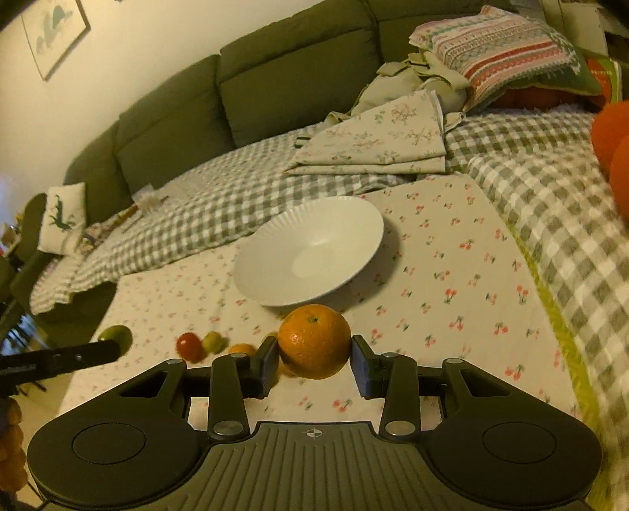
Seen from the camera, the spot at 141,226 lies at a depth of 68.1 centimeters.
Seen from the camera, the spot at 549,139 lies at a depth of 36.6 centimeters.
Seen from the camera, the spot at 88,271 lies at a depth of 74.5 centimeters.
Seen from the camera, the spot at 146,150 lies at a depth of 102.7 centimeters.
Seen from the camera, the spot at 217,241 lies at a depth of 55.3 centimeters.
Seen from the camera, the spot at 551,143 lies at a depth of 36.4 centimeters.
